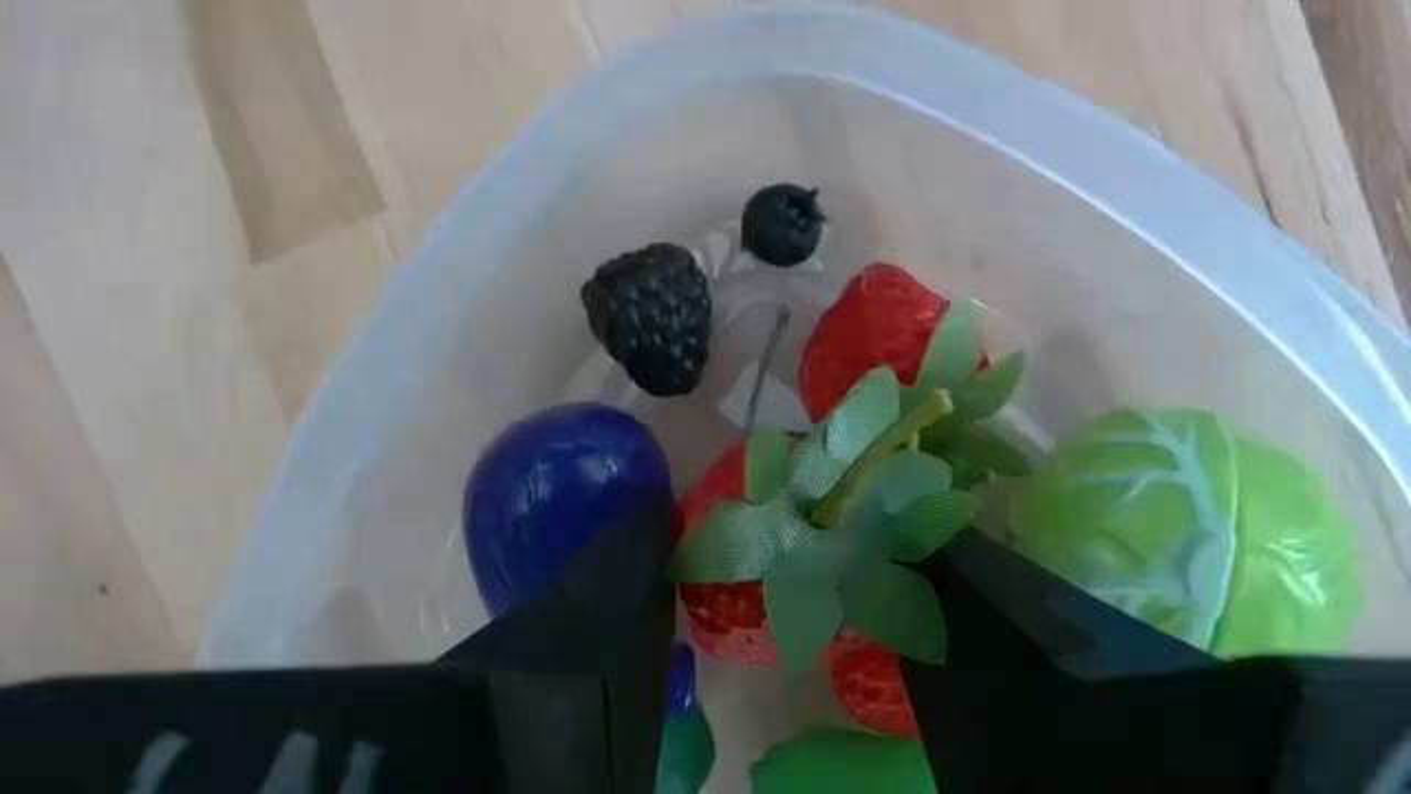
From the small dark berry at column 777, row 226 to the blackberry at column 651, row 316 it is 3.0 cm.
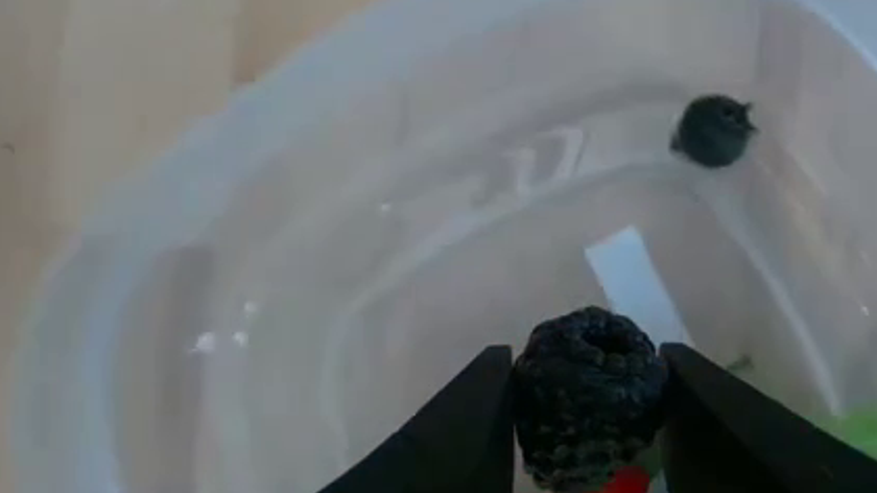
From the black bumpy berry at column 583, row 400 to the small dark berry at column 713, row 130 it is 7.6 cm.
